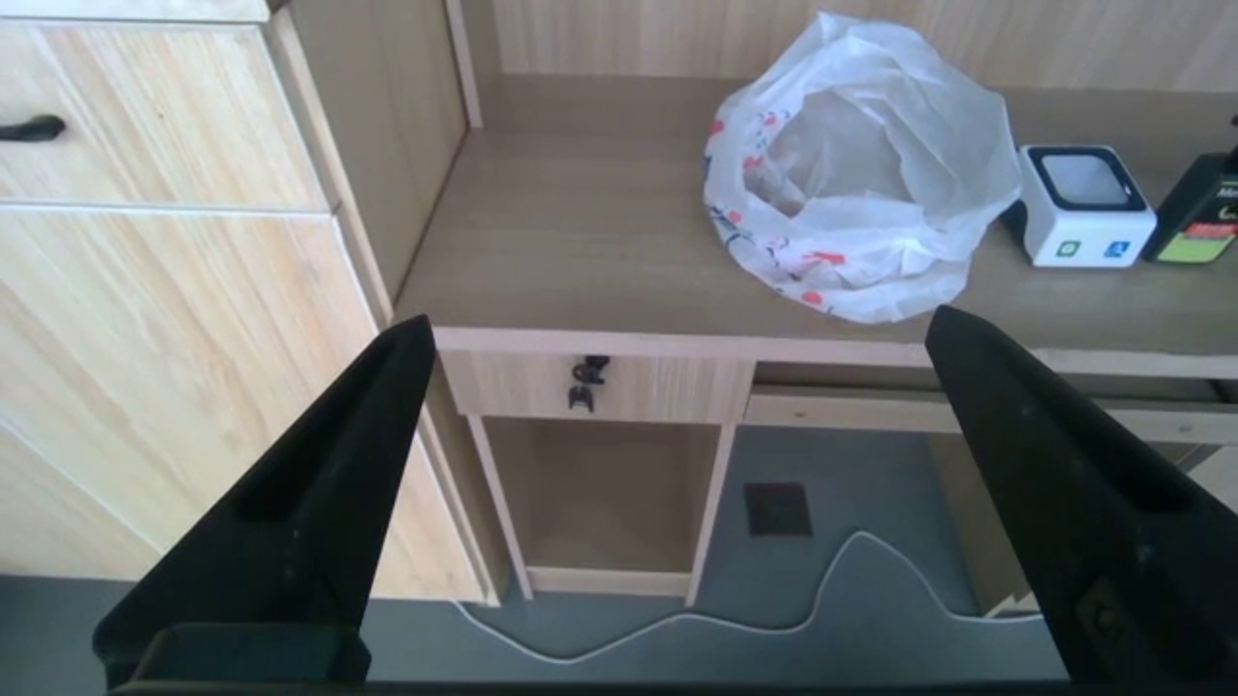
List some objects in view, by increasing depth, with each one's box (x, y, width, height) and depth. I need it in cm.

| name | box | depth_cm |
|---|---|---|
| light wood cabinet | [0, 21, 333, 190] | 40.1 |
| white smartwatch box | [1017, 145, 140, 122] | 57.1 |
| white plastic bag | [704, 14, 317, 309] | 66.7 |

